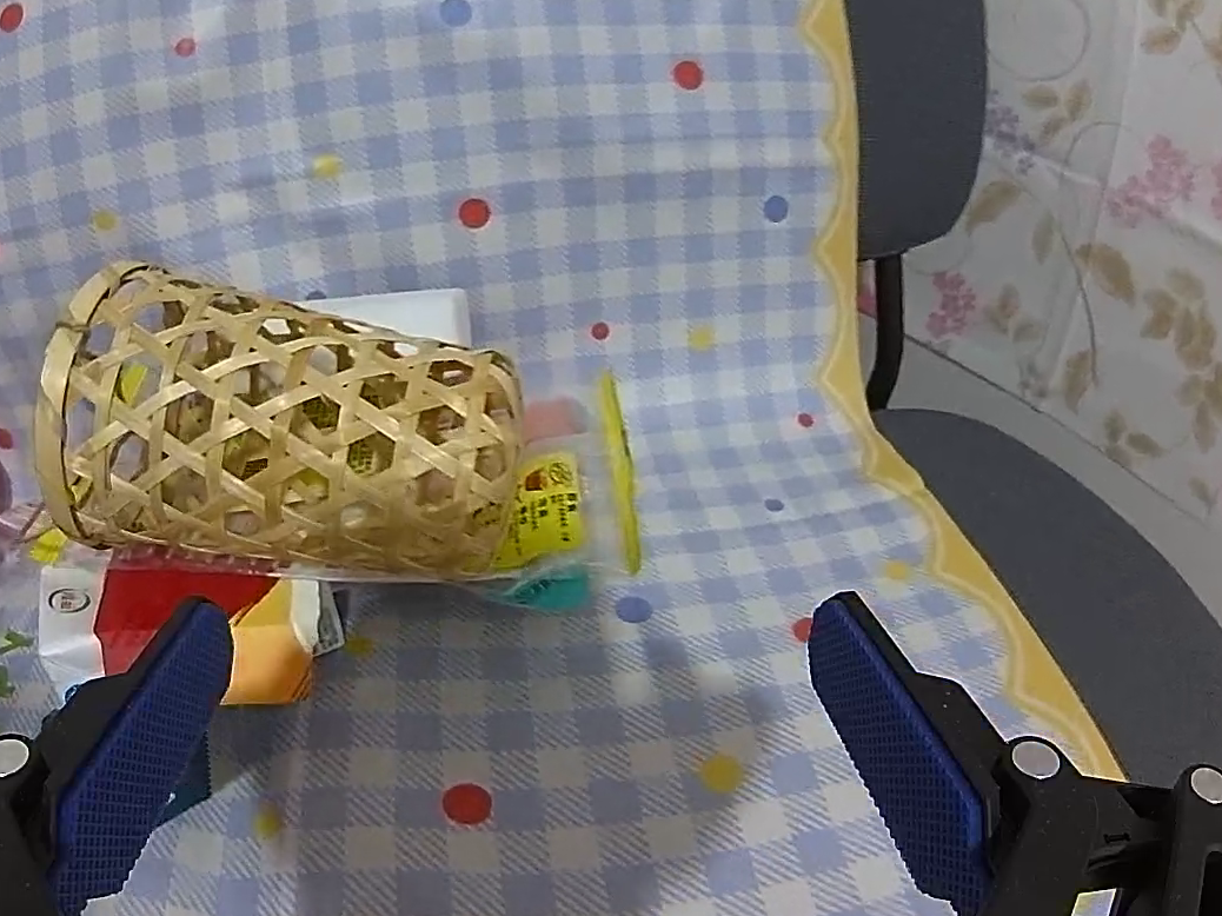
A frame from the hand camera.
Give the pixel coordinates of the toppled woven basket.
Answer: [273, 436]
